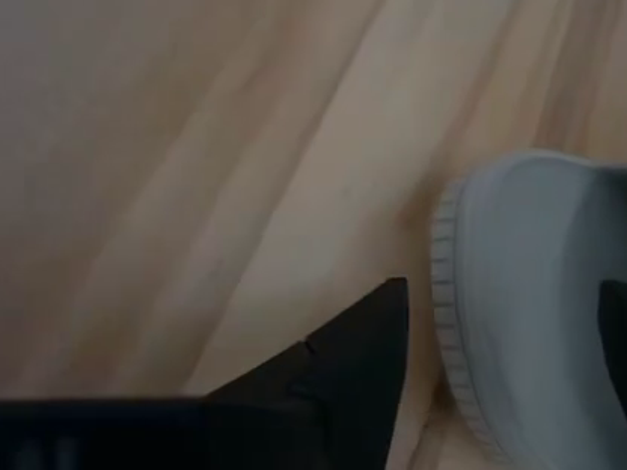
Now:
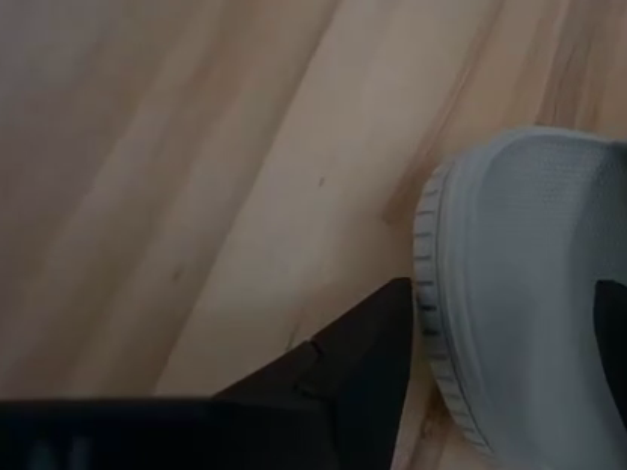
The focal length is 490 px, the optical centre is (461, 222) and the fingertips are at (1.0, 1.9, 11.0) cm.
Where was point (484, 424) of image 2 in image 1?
[489, 412]
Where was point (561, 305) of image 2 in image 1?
[555, 308]
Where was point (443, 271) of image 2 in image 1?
[460, 272]
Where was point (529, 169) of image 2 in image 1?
[533, 185]
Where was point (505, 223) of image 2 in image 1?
[512, 231]
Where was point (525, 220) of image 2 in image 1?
[527, 230]
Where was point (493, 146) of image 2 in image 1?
[503, 165]
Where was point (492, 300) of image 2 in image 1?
[499, 298]
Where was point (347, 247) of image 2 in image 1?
[365, 249]
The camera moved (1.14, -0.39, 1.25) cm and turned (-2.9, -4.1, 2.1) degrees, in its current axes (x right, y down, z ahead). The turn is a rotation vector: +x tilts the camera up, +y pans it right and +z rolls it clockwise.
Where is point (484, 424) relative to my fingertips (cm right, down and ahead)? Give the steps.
Match in image 1: (489, 412)
Lens distortion: small
Corrected for the turn = (489, 412) rotated by (2.9, 4.1, -2.1) degrees = (530, 383)
Parallax in x = 530 − 484 = 46 px
Pixels from centre = 530 − 461 = 69 px
Depth = (focal length × move right − pixels from centre × move ahead) / parallax = (490 × 1.14 − 69 × 1.25) / 46 = (558.6 − 86.25) / 46 = 472.35 / 46 = 10.3 cm
Right of the camera = (x − centre x) × depth / focal length = (484 − 461) × 10.3 / 490 = 0.5 cm
Down from the camera = (y − centre y) × depth / focal length = (424 − 222) × 10.3 / 490 = 4.2 cm
From the fingertips = (right, down, depth) − fingertips = (0.5, 4.2, 10.3) − (1.0, 1.9, 11.0) = (-0.5, 2.3, -0.7) cm
Is that point where the fingertips would close? no
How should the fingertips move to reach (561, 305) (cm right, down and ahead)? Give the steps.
Match in image 1: (555, 308)
Lens distortion: small
Corrected for the turn = (555, 308) rotated by (2.9, 4.1, -2.1) degrees = (594, 280)
Parallax in x = 594 − 561 = 33 px
Pixels from centre = 594 − 461 = 133 px
Depth = (focal length × move right − pixels from centre × move ahead) / parallax = (490 × 1.14 − 133 × 1.25) / 33 = (558.6 − 166.25) / 33 = 392.35 / 33 = 11.9 cm
Right of the camera = (x − centre x) × depth / focal length = (561 − 461) × 11.9 / 490 = 2.4 cm
Down from the camera = (y − centre y) × depth / focal length = (305 − 222) × 11.9 / 490 = 2.0 cm
From the fingertips = (right, down, depth) − fingertips = (2.4, 2.0, 11.9) − (1.0, 1.9, 11.0) = (1.4, 0.1, 0.9) cm
Is that point where the fingertips would close? maybe
